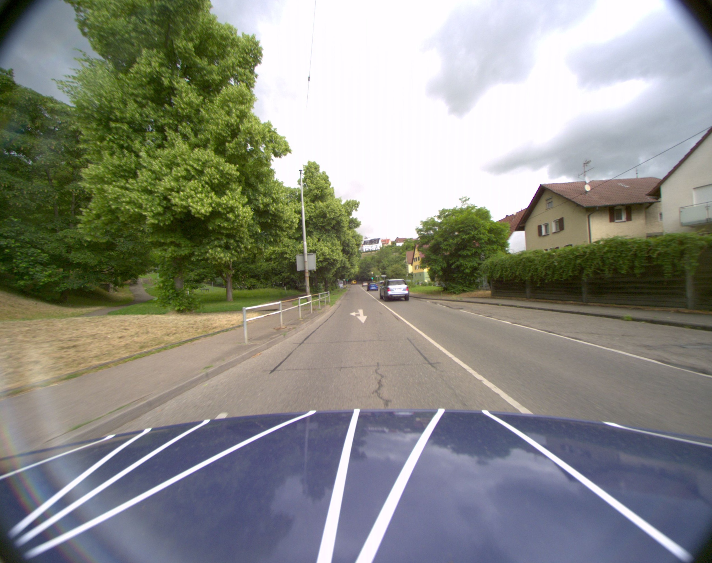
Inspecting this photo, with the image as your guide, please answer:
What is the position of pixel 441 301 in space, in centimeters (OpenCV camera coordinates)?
(586, 117, 1744)

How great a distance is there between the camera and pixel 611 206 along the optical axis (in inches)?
777

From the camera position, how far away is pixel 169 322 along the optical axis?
30.6 ft

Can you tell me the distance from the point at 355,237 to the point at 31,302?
32.1 m

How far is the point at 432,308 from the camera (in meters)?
14.7

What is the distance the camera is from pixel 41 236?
1948 cm

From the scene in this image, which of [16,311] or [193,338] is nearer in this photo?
[193,338]

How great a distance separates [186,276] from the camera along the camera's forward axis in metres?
12.7

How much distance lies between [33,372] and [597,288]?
54.1 feet

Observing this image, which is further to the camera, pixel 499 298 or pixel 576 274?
pixel 499 298

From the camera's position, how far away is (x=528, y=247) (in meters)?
27.6

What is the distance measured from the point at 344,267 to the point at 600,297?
92.1ft

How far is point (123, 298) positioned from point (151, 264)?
1811 centimetres

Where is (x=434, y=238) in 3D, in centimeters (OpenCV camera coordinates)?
(614, -363, 1995)

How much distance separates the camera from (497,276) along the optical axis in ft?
50.2

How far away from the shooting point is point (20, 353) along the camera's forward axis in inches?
210

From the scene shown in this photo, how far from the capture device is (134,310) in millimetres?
20816

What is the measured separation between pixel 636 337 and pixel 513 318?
12.1 feet

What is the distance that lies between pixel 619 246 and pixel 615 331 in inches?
165

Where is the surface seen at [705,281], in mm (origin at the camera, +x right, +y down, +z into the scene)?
(9908, -71, 7121)

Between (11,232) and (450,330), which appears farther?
(11,232)

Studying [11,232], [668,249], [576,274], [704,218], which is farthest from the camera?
[11,232]

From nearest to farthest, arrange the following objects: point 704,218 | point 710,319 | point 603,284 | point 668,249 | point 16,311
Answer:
point 710,319 → point 668,249 → point 603,284 → point 704,218 → point 16,311
